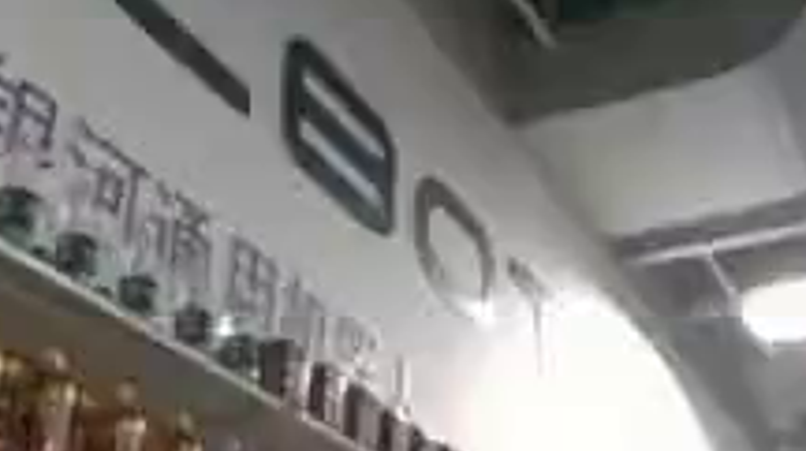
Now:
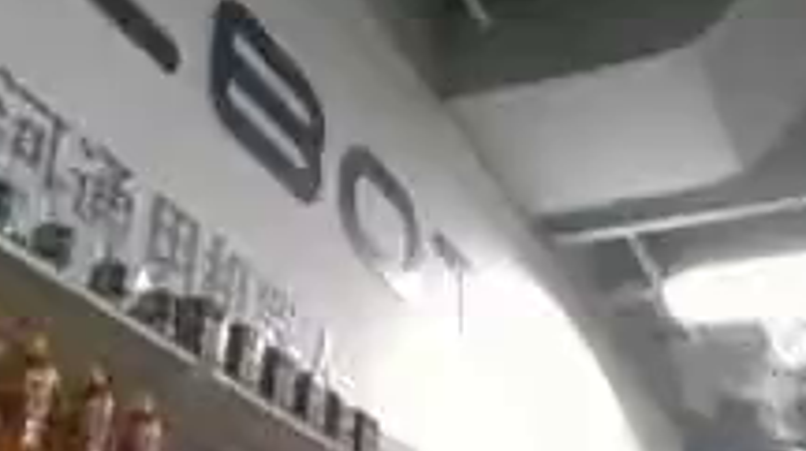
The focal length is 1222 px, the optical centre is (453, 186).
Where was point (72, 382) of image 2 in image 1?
[160, 431]
